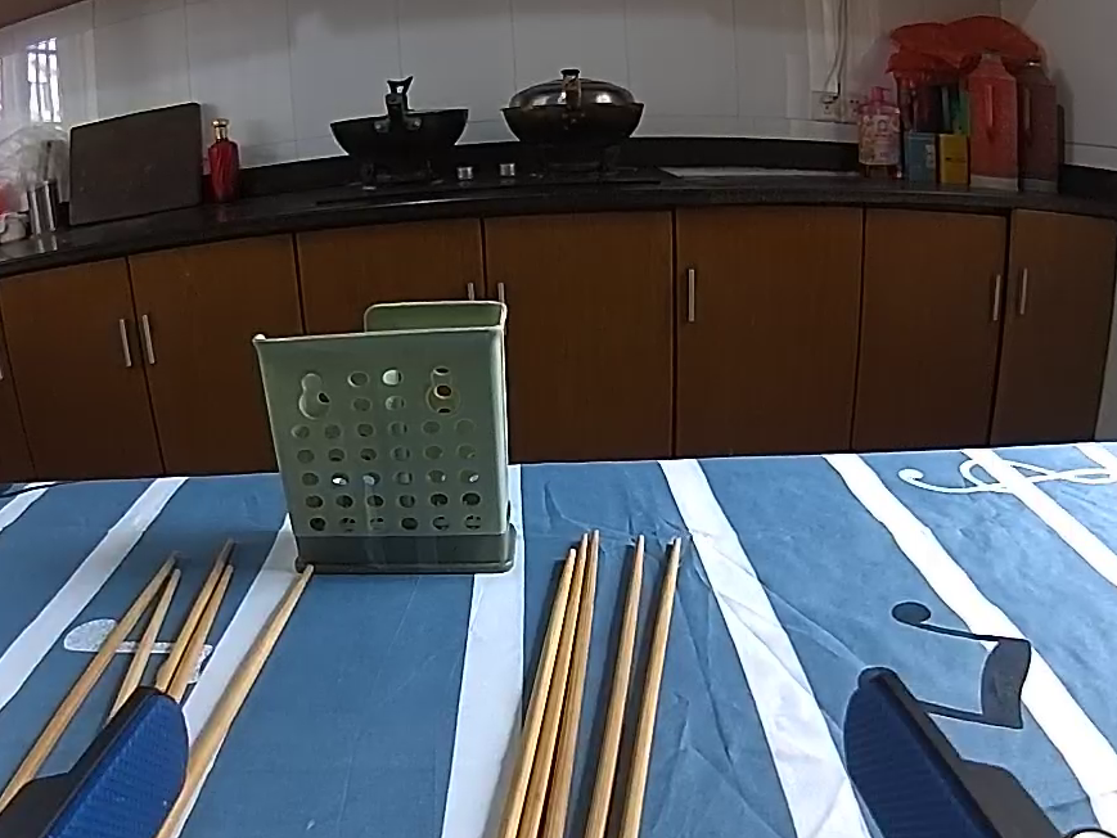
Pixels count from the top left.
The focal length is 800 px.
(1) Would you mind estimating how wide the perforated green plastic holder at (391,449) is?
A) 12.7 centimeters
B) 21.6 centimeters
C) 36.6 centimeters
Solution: A
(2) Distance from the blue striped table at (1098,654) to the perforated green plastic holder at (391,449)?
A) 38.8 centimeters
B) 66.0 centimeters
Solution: A
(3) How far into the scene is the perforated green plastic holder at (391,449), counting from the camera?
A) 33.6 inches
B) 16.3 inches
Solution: B
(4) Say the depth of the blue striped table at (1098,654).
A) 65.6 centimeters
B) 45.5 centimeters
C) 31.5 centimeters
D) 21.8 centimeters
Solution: C
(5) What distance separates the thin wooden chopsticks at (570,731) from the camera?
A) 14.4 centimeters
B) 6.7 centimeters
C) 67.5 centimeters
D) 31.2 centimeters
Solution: D
